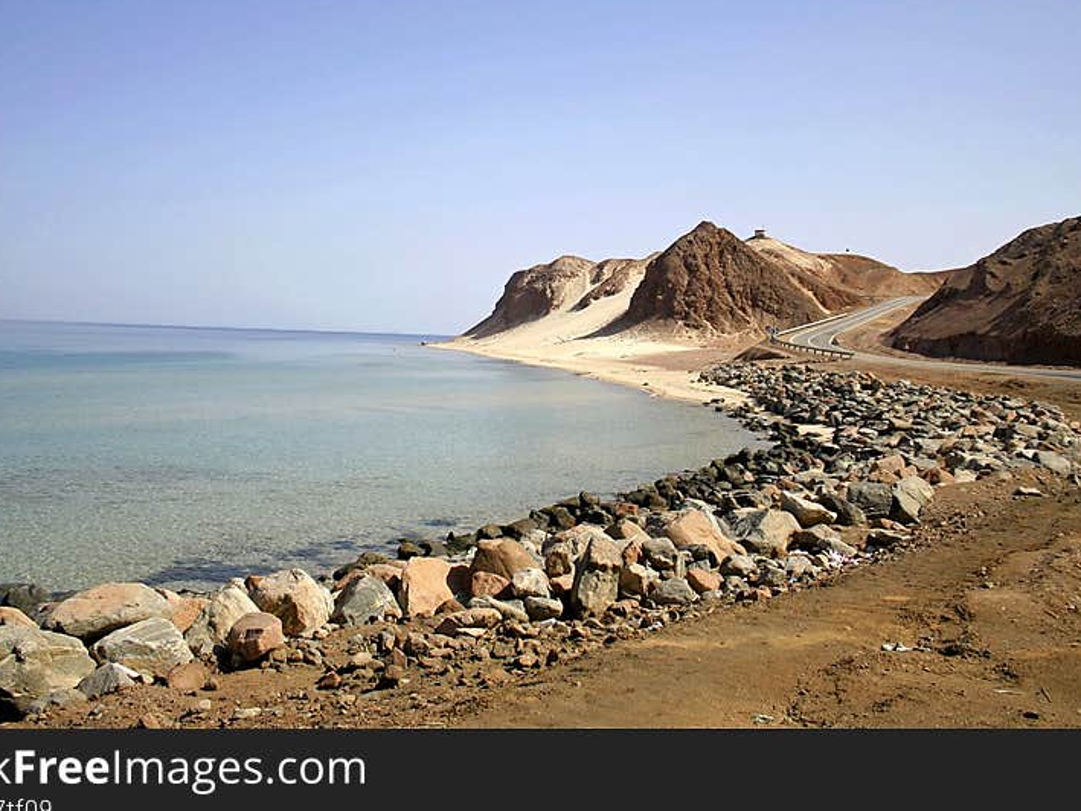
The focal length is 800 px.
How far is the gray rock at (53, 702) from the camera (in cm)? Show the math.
Opposite edges: (26, 708), (86, 697)
Physical size: about 37.2 cm
Size in the image = sqrt((86 - 26)^2 + (708 - 697)^2) = 61 px
Distance = focal length * physical size / size in the image = 800 * 37.2 / 61 = 487.9 cm
